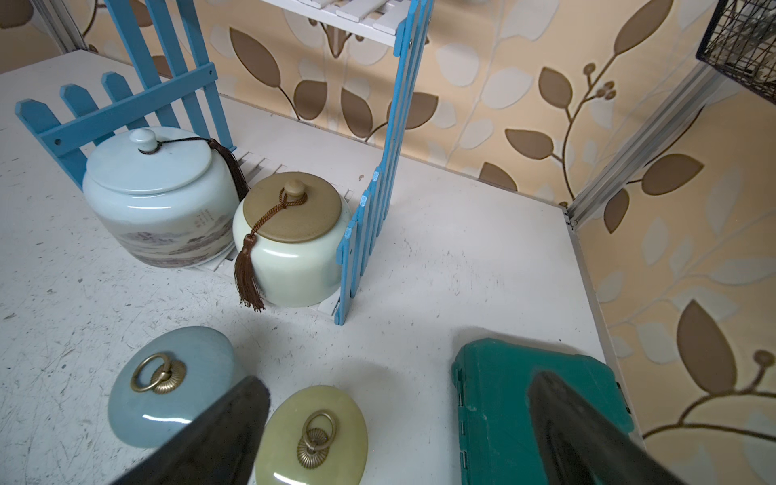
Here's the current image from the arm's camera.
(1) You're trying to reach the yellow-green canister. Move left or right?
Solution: left
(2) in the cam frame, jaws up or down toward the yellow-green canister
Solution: down
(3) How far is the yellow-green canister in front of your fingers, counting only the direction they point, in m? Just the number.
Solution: 0.054
